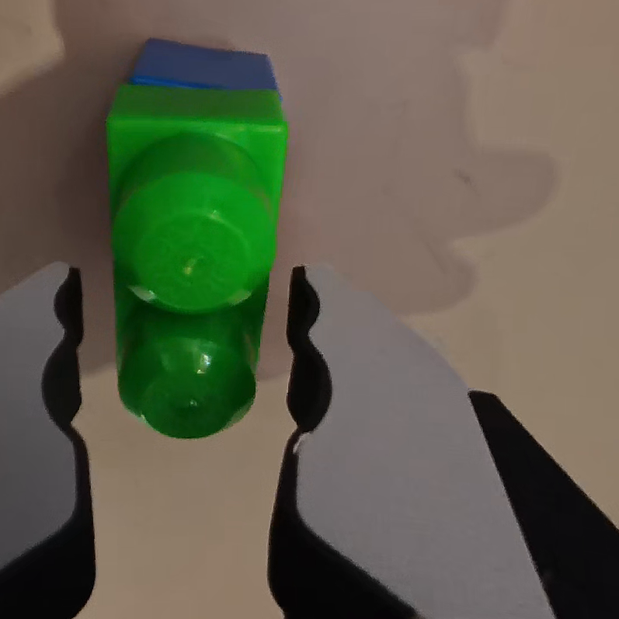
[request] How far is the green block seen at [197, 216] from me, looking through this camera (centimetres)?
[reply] 8.2 cm
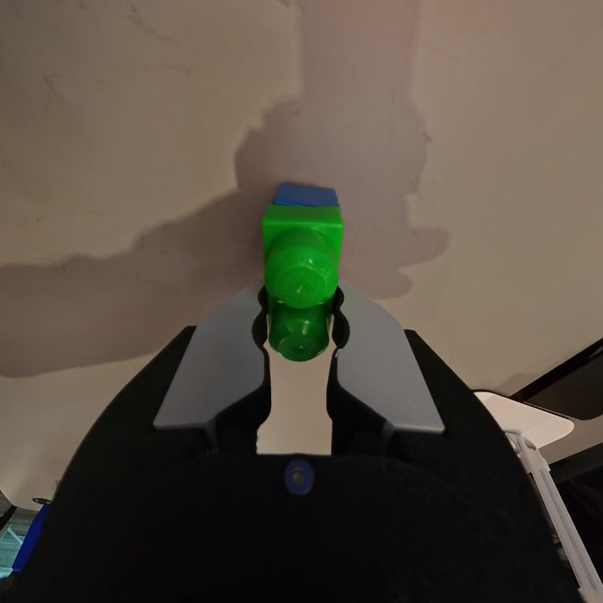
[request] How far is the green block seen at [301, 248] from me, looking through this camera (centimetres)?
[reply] 8.5 cm
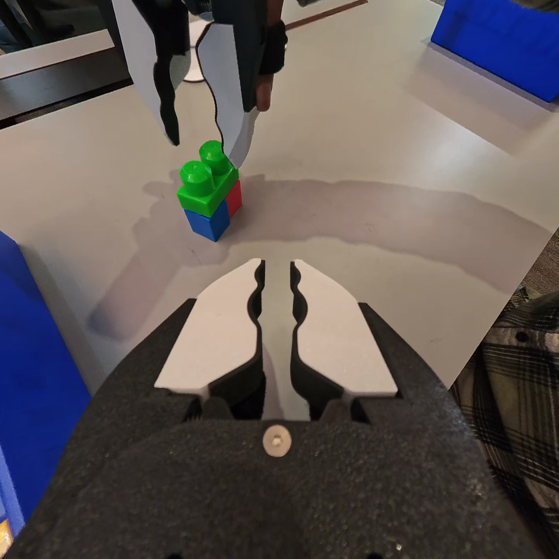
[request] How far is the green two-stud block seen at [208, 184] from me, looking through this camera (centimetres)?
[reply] 20.6 cm
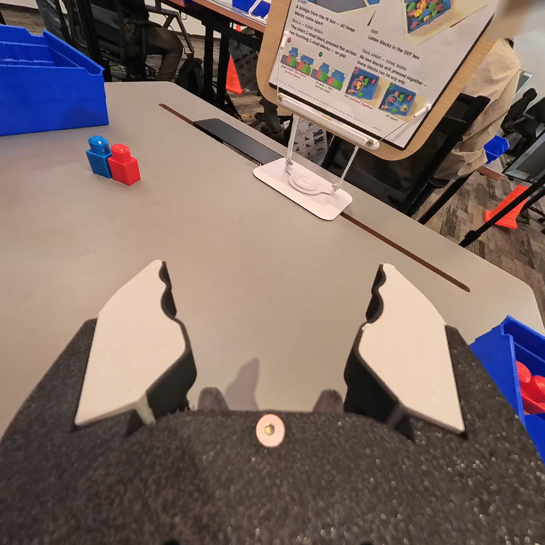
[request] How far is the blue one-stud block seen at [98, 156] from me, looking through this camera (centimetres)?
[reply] 37.6 cm
